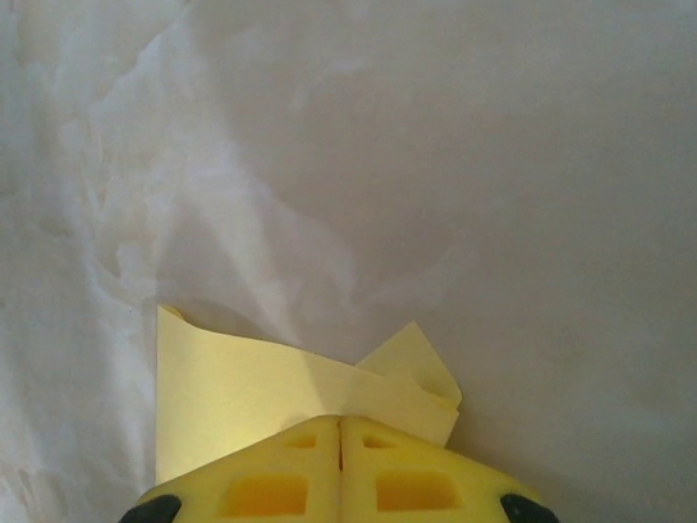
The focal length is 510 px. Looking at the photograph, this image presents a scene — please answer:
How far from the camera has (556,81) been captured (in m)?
0.068

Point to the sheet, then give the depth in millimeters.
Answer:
(247, 381), 107 millimeters

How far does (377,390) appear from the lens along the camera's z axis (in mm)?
88

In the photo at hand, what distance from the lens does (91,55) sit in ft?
0.443

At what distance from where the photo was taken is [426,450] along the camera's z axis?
0.077 m

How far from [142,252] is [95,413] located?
60 millimetres

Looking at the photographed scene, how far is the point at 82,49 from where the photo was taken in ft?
0.450

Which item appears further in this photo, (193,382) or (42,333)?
(42,333)

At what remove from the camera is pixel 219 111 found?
10.7cm

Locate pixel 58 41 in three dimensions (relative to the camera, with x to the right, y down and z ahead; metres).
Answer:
(-0.086, -0.065, 0.145)

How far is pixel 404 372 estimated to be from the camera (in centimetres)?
8.5

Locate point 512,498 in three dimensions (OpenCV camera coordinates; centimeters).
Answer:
(2.1, 3.0, 6.4)

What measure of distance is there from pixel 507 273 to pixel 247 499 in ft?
0.163

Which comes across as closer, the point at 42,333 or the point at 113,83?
the point at 113,83

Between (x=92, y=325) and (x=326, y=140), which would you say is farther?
(x=92, y=325)

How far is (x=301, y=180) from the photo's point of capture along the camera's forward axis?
0.096 metres

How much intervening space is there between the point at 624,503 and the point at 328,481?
0.040 m
